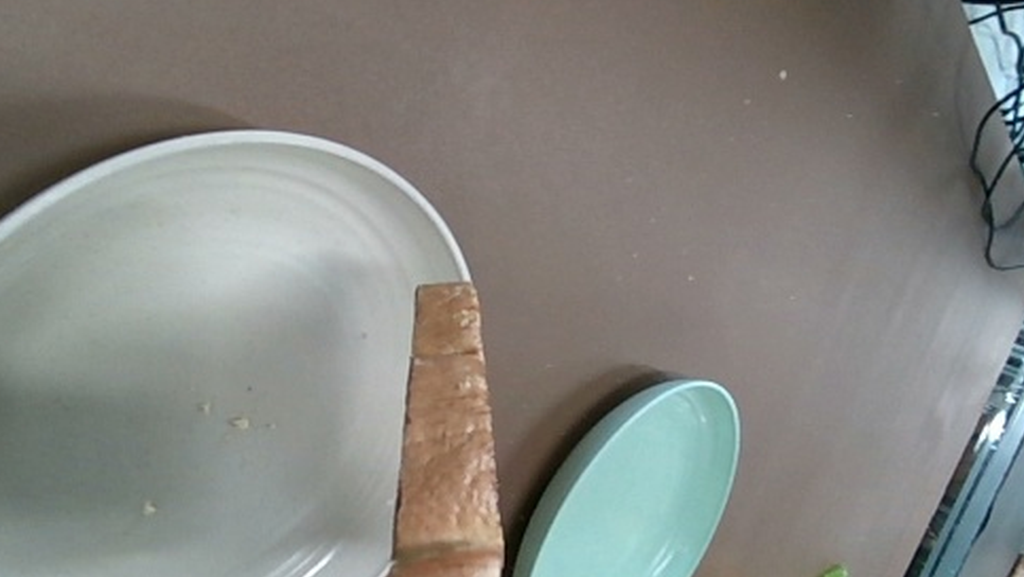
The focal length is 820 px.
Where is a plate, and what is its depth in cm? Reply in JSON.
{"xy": [121, 448], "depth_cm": 23.7}
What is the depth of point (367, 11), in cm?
26.0
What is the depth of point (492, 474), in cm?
14.7
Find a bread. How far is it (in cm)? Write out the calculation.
Position in the image: (446, 537)
Edges: (395, 544), (503, 551)
Size in pixels = sqrt((503 - 395)^2 + (551 - 544)^2) = 108 px
Actual size: about 1.7 cm
Distance = focal length * actual size / size in pixels = 820 * 1.7 / 108 = 12.9 cm
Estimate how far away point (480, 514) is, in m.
0.14
